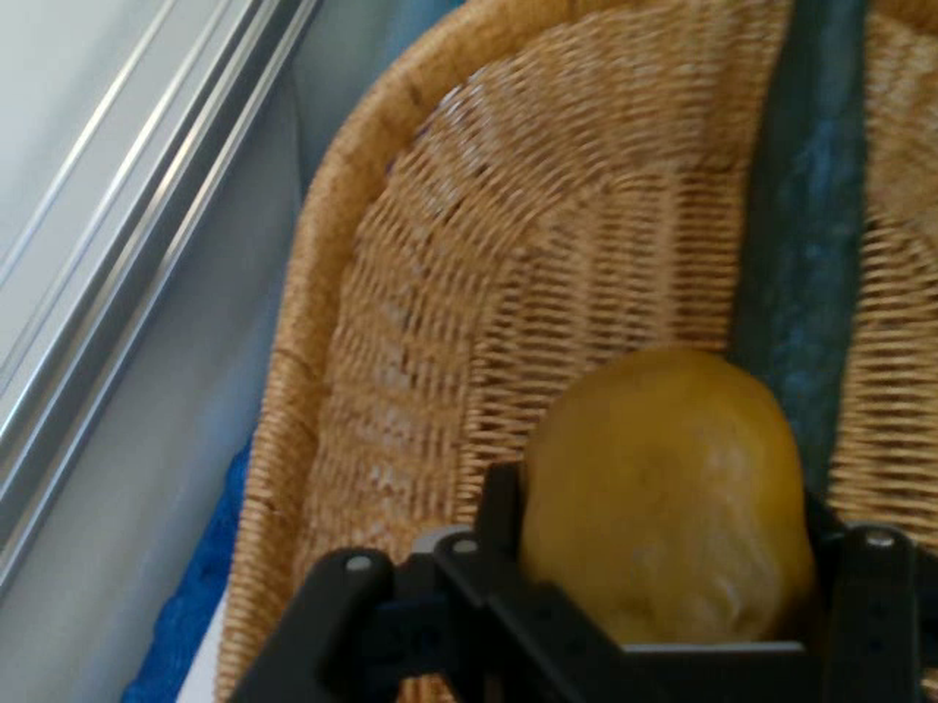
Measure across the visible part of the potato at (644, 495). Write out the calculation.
Real size ≈ 4.8 cm
Endpoints: (522, 495), (803, 495)
Apparent size = 803 - 522 = 281 px
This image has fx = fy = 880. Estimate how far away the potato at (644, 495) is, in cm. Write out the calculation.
Depth = focal length * real size / apparent size = 880 * 4.8 / 281 = 15.0 cm
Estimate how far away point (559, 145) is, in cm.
34.8
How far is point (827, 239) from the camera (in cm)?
25.4
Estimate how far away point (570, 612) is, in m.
0.110
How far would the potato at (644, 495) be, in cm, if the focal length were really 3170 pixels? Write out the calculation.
Depth = focal length * real size / apparent size = 3170 * 4.8 / 281 = 54.1 cm
